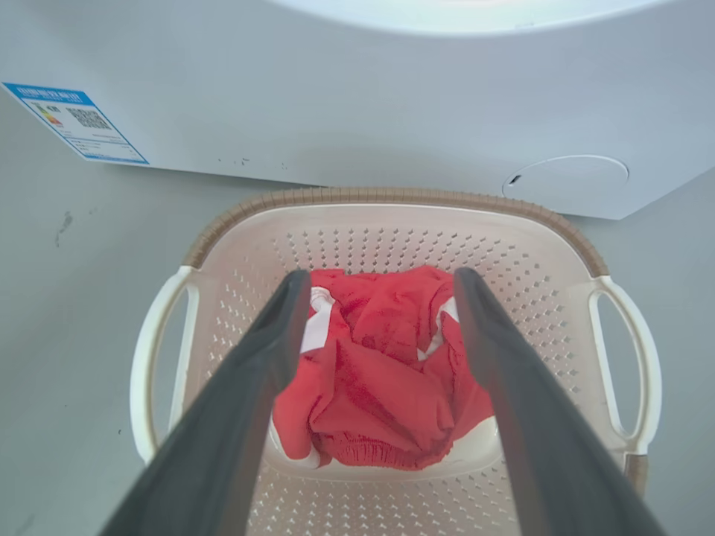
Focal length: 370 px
What's the depth to the brown-rimmed basket at pixel [392, 197]? Give it in m. 0.267
Estimate the camera's range to the clothes at pixel [378, 394]. Give it in m. 0.257
is the surface at [577, 394] behind the surface at [390, 147] depth-wise no
Camera distance of the surface at [16, 120]? Give it in m. 0.444
Which one is closer up, the surface at [118, 268] or the surface at [619, 77]? surface at [619, 77]
Has the surface at [696, 217] got more than 0.2 m of space between it and the camera? yes
How much distance separates the camera from the surface at [161, 18]? Give it in m. 0.220
